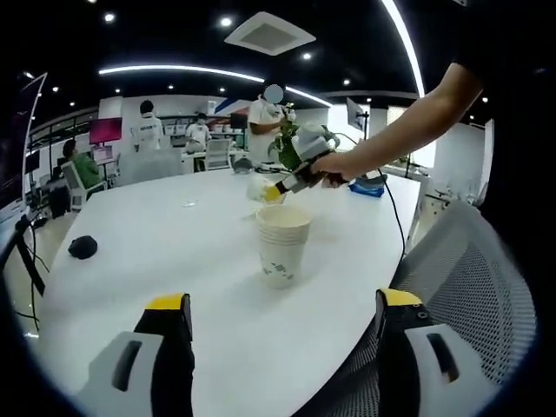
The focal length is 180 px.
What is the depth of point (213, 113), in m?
4.694
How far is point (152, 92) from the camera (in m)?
3.249
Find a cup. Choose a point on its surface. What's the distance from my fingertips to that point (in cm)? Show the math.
Where the fingertips would meet: pixel (278, 278), depth ≈ 12.4 cm
Cup: pixel (276, 247), depth ≈ 22.2 cm
Ahead = object depth - fingertip depth = 22.2 - 12.4 = 9.8 cm
Right of the fingertips ≈ -0.4 cm
Down from the fingertips ≈ -0.2 cm
Total distance = √(ahead² + right² + down²) = √(9.8² + (-0.4)² + (-0.2)²) = 9.8 cm
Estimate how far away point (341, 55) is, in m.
2.568
